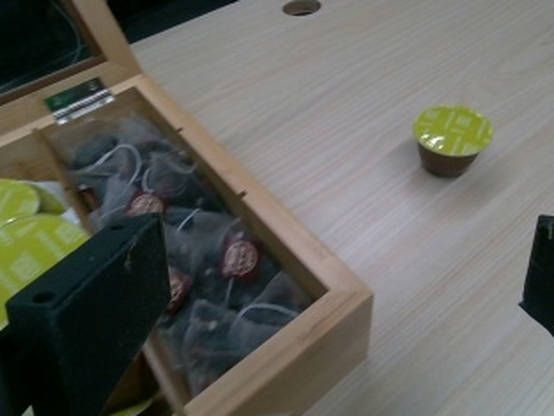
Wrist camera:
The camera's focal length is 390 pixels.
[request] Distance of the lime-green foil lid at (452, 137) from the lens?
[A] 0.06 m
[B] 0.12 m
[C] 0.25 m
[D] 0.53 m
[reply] C
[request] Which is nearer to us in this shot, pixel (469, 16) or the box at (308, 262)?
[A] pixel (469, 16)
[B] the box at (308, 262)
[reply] B
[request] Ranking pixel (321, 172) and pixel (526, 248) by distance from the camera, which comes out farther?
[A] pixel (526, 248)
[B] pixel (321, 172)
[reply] B
